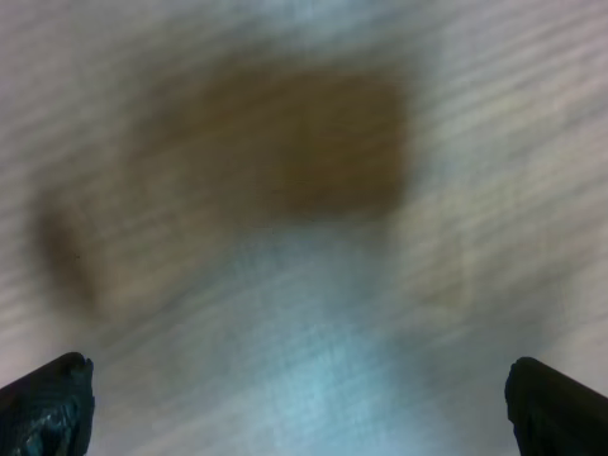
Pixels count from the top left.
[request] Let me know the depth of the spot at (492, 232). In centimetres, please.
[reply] 10.7 cm
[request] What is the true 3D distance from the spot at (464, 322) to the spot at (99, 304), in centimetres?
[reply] 10.0 cm
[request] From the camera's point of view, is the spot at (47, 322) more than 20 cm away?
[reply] no
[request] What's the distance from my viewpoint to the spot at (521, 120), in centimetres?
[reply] 9.8 cm
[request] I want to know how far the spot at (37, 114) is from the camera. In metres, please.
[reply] 0.095 m
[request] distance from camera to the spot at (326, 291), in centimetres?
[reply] 11.1 cm
